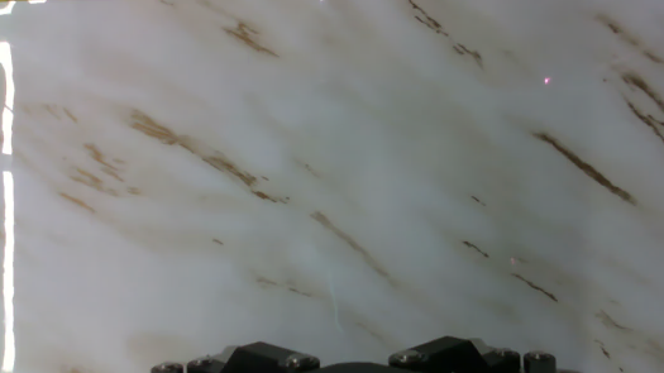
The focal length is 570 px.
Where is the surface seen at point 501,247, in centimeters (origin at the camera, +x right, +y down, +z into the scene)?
(12.7, 4.5, 42.1)

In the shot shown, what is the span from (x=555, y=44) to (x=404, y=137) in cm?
13.3

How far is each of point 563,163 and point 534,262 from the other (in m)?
0.077

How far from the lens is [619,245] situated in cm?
41.8

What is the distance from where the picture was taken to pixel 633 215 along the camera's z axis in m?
0.418

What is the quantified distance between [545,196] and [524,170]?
0.026 m

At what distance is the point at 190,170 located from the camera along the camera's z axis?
1.410 feet

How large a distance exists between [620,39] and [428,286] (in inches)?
9.23

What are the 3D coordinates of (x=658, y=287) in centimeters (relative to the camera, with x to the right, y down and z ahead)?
(24.4, 7.6, 41.7)

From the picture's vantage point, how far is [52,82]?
0.433 metres

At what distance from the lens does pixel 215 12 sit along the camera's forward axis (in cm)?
42.9

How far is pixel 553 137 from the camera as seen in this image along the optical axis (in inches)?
16.54

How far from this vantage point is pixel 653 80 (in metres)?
0.418

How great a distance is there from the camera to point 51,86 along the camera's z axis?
43.3cm

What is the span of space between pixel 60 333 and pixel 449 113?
32.9cm

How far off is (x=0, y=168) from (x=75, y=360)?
151 millimetres

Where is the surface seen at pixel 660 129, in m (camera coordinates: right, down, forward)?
(0.247, -0.043, 0.417)

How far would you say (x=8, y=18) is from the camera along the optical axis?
1.424ft
